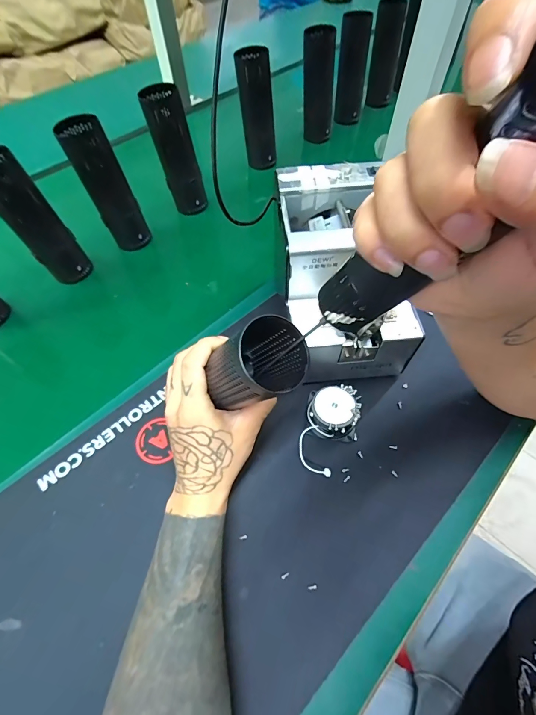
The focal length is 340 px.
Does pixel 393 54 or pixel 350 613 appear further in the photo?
pixel 393 54

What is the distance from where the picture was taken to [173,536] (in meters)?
0.257

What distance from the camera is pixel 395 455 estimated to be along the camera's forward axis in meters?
0.337

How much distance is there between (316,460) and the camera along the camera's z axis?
1.089 feet

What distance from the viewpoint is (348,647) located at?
0.863ft

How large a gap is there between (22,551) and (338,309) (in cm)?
34.9

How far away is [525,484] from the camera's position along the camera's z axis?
1082 mm

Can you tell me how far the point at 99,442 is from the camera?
0.352m

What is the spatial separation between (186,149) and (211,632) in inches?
22.70

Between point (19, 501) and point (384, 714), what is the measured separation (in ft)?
1.353

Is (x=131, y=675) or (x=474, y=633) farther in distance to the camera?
(x=474, y=633)

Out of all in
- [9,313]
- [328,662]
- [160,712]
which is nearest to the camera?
[160,712]

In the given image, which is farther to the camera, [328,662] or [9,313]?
[9,313]

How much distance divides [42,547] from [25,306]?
35.0 centimetres

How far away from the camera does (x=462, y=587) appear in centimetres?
38.4

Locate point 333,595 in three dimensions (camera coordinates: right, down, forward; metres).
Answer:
(0.054, 0.196, 0.277)

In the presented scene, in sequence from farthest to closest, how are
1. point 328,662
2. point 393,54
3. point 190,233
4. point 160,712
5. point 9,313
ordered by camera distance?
point 393,54 > point 190,233 > point 9,313 > point 328,662 > point 160,712

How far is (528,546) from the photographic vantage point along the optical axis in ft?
3.261

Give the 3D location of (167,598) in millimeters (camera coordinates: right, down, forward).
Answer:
(-69, 165, 231)

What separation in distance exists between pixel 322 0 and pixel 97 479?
175.9 centimetres

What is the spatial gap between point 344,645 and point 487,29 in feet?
1.166

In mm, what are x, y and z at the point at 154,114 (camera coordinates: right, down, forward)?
(-153, -328, 455)

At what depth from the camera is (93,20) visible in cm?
147.2
